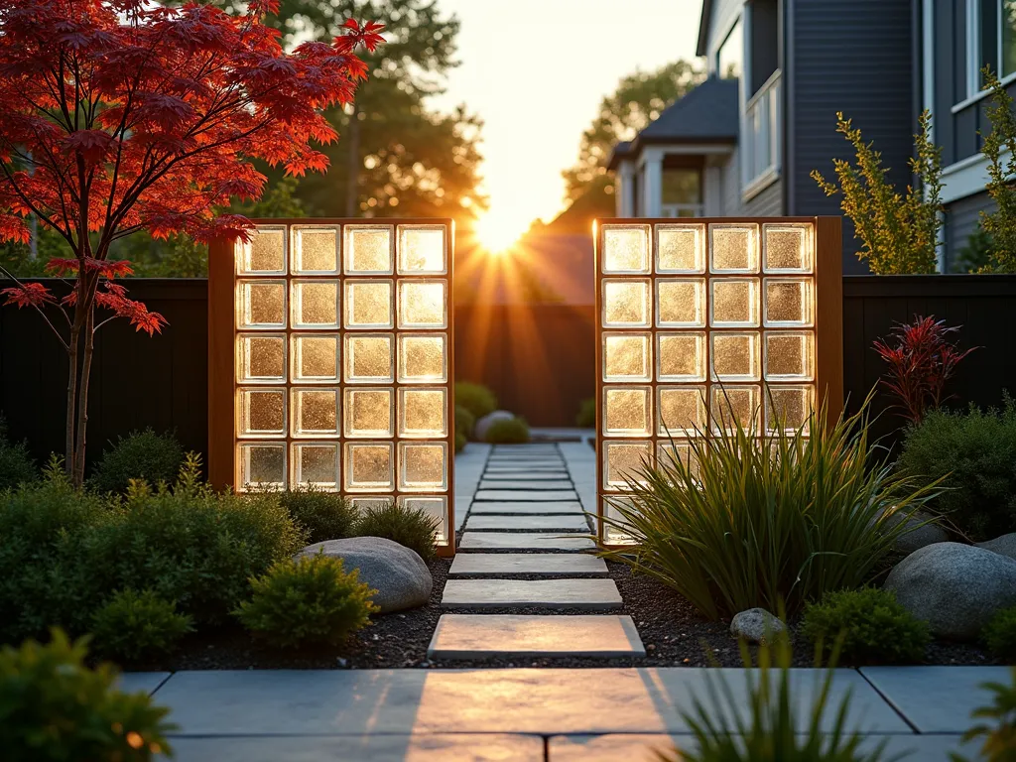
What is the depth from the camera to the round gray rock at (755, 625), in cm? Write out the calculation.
Opposite edges: (730, 626), (786, 626)
Actual size parallel to the image plane ~ 23.0 cm
Size in pixels = 786 - 730 = 56 px
Focal length ~ 1070 px
Distance = focal length * actual size / size in pixels = 1070 * 23.0 / 56 = 439.5 cm
